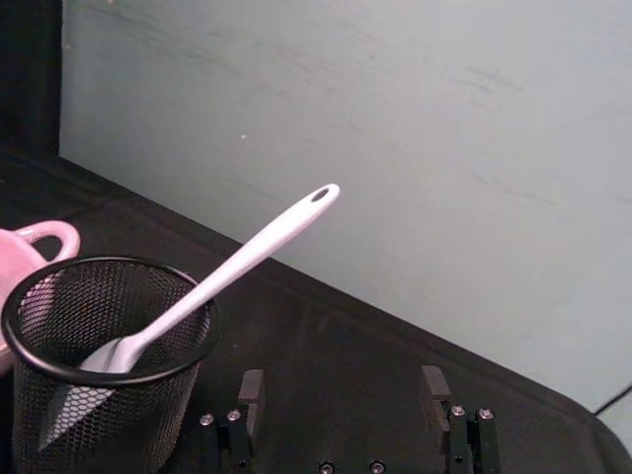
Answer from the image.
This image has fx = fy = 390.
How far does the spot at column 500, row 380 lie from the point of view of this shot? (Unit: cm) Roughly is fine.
40 cm or so.
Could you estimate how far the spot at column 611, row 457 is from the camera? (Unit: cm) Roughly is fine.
Somewhere near 36 cm.
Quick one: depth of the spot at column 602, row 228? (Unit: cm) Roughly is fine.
The camera is 63 cm from the spot at column 602, row 228.
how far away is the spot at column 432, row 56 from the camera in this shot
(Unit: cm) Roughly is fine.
It's about 61 cm away.
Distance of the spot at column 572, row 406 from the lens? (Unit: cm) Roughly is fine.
Its depth is about 40 cm.
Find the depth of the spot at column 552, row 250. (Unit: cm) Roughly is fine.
Looks like 67 cm.
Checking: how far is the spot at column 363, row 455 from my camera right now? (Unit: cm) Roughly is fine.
Depth: 28 cm.
